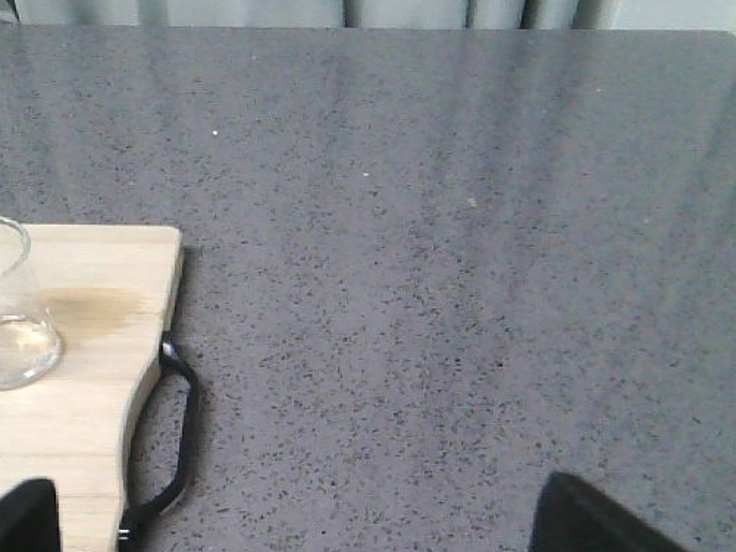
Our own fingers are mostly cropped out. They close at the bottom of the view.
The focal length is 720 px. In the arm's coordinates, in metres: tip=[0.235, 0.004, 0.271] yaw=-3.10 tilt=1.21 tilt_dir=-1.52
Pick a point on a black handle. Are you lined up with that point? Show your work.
Black handle: at (137, 518)
Where the gripper would land if it went straight down: below the picture
Gap right in the picture ≈ -0.070 m
Gap up in the picture ≈ 0.095 m
Picture right, in the arm's axes = (cos(yaw), sin(yaw)) = (cos(-3.10), sin(-3.10)) = (-0.999, -0.042)
Picture up, in the arm's axes = (-sin(yaw), cos(yaw)) = (0.042, -0.999)
Move = gap right × picture right + gap up × picture up = -0.070 × (-0.999, -0.042) + 0.095 × (0.042, -0.999) = (0.074, -0.092) m
Target = tip + move = (0.235, 0.004) + (0.074, -0.092) = (0.309, -0.088) m
Distance to move = √(0.074² + (-0.092)²) = 0.118 m
Lined up (within 0.02 m)? 0.118 ≥ 0.02, so no
